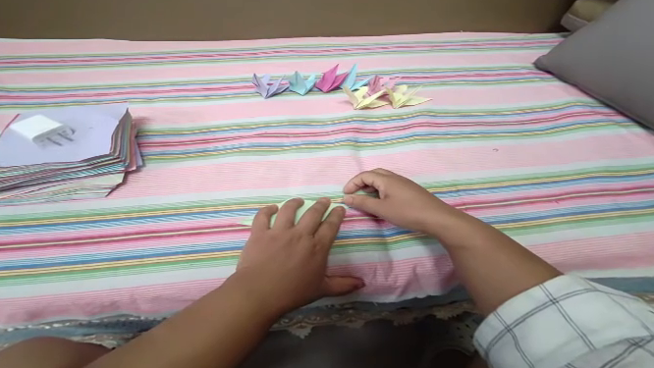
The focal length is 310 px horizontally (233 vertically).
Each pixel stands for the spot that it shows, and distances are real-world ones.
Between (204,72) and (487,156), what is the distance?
0.51m

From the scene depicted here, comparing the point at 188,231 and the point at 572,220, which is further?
the point at 572,220

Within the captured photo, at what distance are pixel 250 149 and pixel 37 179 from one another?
0.25 m

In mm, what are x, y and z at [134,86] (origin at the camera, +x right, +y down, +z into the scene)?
(-358, -233, 510)

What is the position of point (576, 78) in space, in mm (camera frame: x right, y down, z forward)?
(482, -275, 614)

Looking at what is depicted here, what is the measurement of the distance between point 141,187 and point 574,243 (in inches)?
19.59

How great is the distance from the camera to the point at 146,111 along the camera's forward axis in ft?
1.52

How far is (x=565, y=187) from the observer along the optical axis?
443 millimetres

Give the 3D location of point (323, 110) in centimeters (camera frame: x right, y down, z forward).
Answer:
(-0.5, -16.1, 50.0)

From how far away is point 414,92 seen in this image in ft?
1.69

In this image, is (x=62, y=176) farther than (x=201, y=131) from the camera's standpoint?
No

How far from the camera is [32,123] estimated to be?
33.0 cm

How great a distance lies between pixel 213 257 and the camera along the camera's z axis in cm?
36.1

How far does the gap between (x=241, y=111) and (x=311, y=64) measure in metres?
0.17

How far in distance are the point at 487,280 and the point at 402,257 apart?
0.319ft

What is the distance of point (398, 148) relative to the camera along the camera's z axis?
1.530 ft

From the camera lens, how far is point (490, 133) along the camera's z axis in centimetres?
51.7

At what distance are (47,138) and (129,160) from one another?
95 millimetres

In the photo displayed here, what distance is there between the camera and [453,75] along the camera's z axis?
1.890 ft

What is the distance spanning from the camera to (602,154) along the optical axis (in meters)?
0.49
